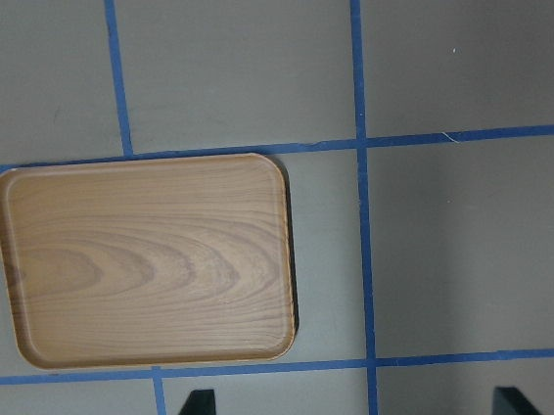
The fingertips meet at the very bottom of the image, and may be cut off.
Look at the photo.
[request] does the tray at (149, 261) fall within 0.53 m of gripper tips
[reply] Yes.
